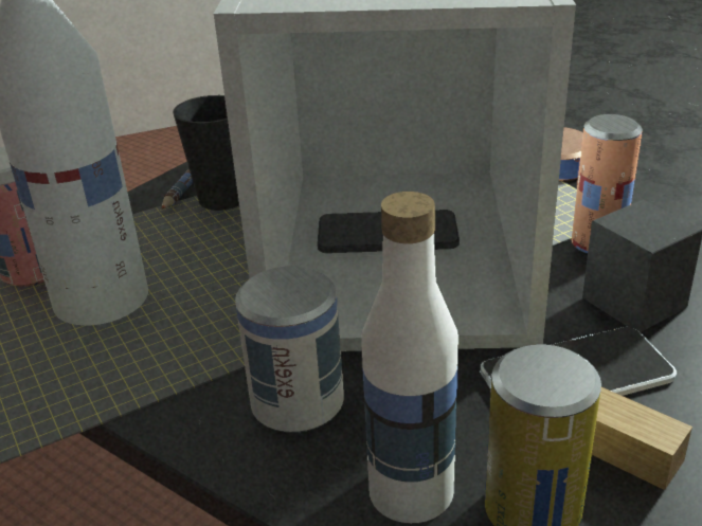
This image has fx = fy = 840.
Do you think the block at x=640, y=439 or the bottle at x=410, y=370 is closer to the camera?
(a) the bottle (b) the block
a

Let me know whether the can at x=540, y=438 is farther from the camera than 1000 mm.
(a) Yes (b) No
b

2000 mm: is the point at x=407, y=163 farther than that from the camera?
(a) No (b) Yes
a

Give the depth of the point at x=577, y=5 relative to the camera.
(a) 11793 mm (b) 1553 mm (c) 5999 mm (d) 3052 mm
b

depth of the point at x=654, y=265
(a) 696 mm (b) 384 mm (c) 1264 mm
a

Give me the depth of the point at x=361, y=89.
(a) 919 mm (b) 347 mm (c) 564 mm
a

Now find how far the block at x=640, y=439 is from the can at x=540, y=438.
(a) 85 mm (b) 124 mm
b

